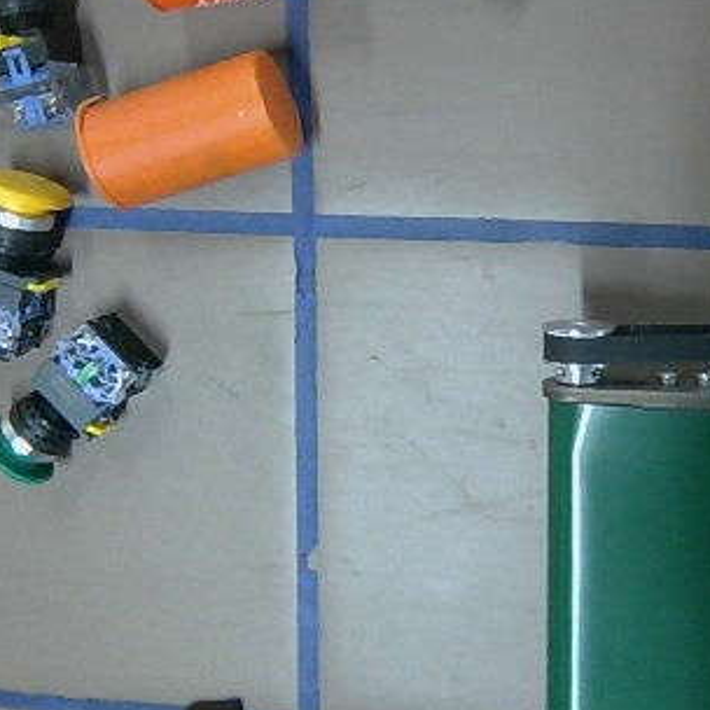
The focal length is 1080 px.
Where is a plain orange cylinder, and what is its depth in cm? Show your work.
Location: (223, 120)
Edge pixels: (82, 163), (292, 99)
Apparent span = √((292 − 82)² + (163 − 99)²) = 220 px
Actual span ≈ 8.9 cm
Distance = focal length × actual span / apparent span = 1080 × 8.9 / 220 = 43.7 cm
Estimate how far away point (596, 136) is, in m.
0.457
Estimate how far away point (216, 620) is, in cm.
51.4
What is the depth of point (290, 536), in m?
0.503
